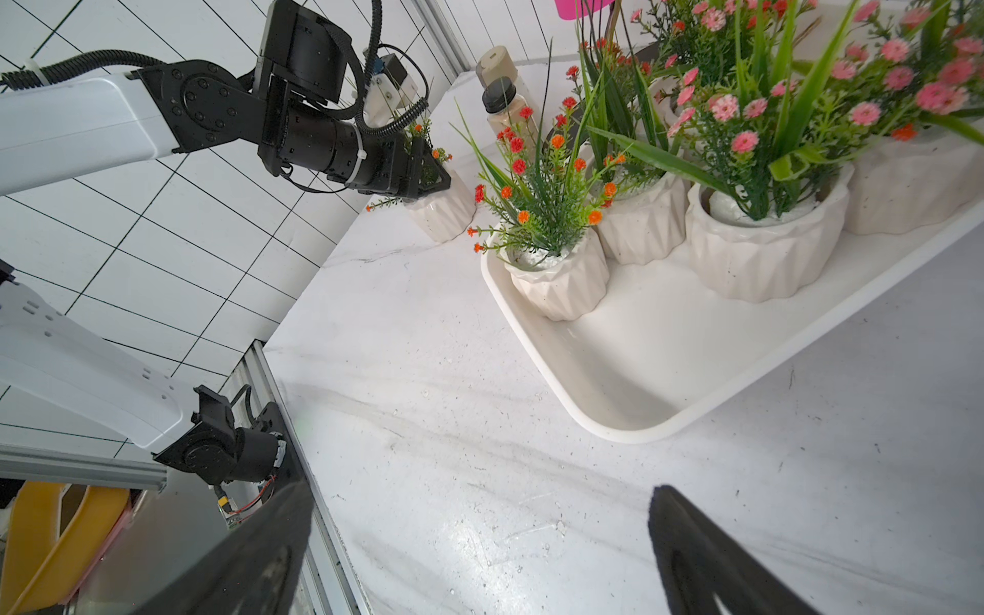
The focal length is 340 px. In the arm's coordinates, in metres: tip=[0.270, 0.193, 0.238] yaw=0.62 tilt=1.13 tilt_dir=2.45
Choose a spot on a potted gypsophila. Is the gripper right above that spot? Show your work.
Potted gypsophila: pixel (442, 212)
Spot straight below the gripper: (626, 541)
Gap right in the image ≈ -0.156 m
Gap up in the image ≈ 0.363 m
Image right, in the arm's axes = (cos(yaw), sin(yaw)) = (cos(0.62), sin(0.62)) = (0.814, 0.581)
Image up, in the arm's axes = (-sin(yaw), cos(yaw)) = (-0.581, 0.814)
Move = gap right × image right + gap up × image up = -0.156 × (0.814, 0.581) + 0.363 × (-0.581, 0.814) = (-0.338, 0.205) m
Goal = tip + move = (0.270, 0.193) + (-0.338, 0.205) = (-0.068, 0.398) m
Distance to move = √((-0.338)² + 0.205²) = 0.395 m
Lined up (within 0.02 m)? 0.395 ≥ 0.02, so no
